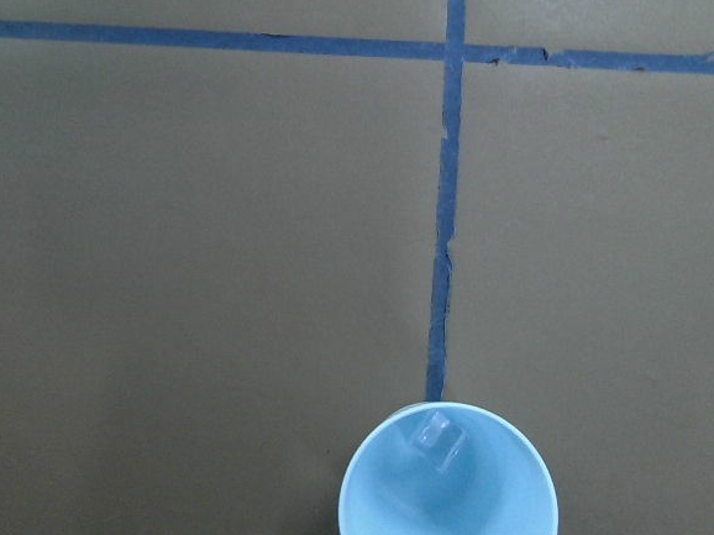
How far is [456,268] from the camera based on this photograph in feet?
0.96

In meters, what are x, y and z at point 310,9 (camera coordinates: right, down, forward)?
(-0.025, -0.139, 0.308)

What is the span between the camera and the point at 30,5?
31.2cm

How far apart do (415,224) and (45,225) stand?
19.3 centimetres

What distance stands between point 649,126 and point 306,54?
184 millimetres

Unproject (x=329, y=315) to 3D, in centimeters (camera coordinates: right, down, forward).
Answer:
(-1.4, 2.5, 29.1)

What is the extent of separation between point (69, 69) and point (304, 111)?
12.9cm

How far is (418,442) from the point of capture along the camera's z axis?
27.8 centimetres

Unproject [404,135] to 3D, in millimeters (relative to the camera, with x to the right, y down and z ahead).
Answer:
(25, -69, 300)

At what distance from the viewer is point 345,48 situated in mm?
305

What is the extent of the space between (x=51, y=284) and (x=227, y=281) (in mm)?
92

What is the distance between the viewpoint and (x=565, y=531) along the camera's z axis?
10.91 inches

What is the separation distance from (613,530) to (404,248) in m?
0.17

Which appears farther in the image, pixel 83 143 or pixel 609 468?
pixel 83 143

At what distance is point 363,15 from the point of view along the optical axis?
0.31m

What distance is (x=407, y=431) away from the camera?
0.28 meters

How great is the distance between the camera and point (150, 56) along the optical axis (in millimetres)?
308

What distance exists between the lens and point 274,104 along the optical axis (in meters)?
0.30

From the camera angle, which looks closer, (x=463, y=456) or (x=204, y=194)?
(x=463, y=456)

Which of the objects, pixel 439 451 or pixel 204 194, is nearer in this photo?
pixel 439 451

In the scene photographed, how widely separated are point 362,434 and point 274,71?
0.639 ft
